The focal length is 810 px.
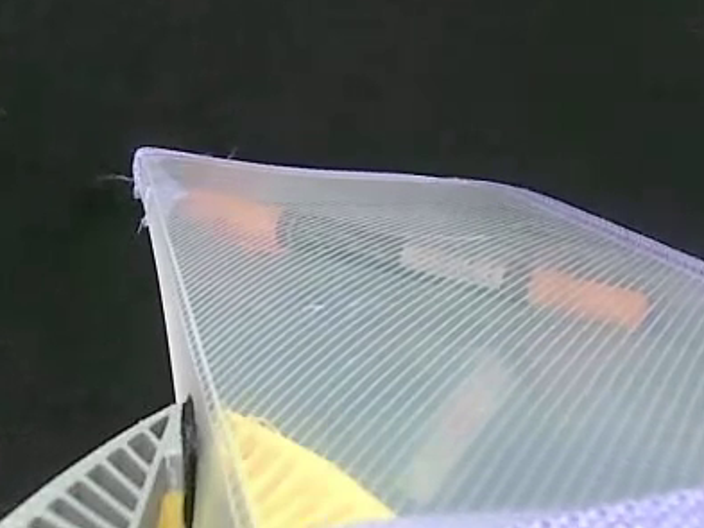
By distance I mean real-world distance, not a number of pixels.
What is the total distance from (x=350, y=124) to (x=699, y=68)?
0.15 metres

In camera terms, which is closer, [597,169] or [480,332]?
[480,332]

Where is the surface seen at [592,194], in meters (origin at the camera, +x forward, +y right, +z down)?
(0.329, 0.095, -0.027)

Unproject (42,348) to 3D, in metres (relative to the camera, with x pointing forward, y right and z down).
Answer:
(0.269, -0.105, 0.029)

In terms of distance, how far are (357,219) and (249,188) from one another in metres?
0.04

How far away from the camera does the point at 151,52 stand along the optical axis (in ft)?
0.90

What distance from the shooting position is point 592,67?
328mm

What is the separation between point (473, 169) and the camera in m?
0.31

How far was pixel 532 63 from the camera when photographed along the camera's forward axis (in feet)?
1.05

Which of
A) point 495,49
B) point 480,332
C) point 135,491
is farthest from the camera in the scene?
point 495,49

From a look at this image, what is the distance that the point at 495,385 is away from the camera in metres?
0.21

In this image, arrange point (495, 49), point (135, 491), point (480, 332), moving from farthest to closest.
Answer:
point (495, 49) → point (480, 332) → point (135, 491)

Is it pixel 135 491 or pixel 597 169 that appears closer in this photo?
pixel 135 491

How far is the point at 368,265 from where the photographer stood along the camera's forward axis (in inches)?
9.68

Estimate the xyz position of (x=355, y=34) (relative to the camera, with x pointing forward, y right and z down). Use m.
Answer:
(0.297, 0.001, -0.083)

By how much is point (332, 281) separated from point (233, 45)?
0.10 m

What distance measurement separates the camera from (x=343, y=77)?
0.973ft

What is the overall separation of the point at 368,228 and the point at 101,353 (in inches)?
4.02

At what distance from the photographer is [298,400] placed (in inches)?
7.52

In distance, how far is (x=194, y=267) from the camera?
22.8 cm

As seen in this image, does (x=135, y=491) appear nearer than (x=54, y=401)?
Yes

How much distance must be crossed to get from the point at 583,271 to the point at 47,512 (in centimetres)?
20.0

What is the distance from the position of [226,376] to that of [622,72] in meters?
0.22
